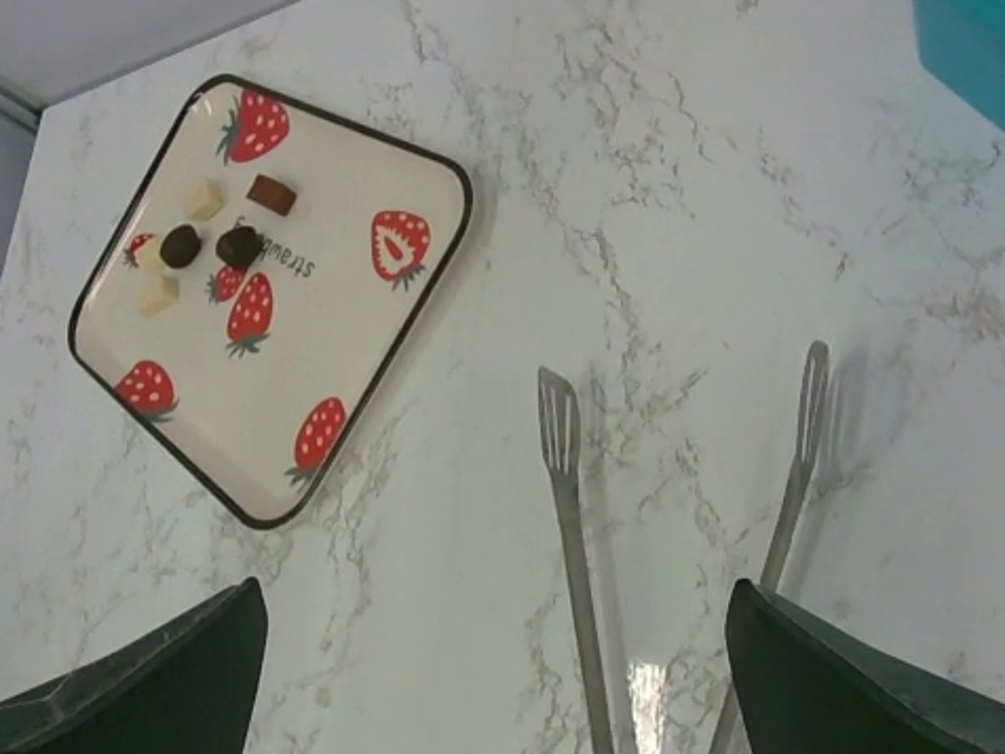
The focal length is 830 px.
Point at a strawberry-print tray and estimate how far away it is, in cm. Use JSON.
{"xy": [250, 372], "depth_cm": 58.5}
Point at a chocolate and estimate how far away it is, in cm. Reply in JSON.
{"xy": [269, 193], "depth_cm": 59.6}
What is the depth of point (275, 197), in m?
0.59
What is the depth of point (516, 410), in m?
0.47
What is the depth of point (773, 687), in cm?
12.6
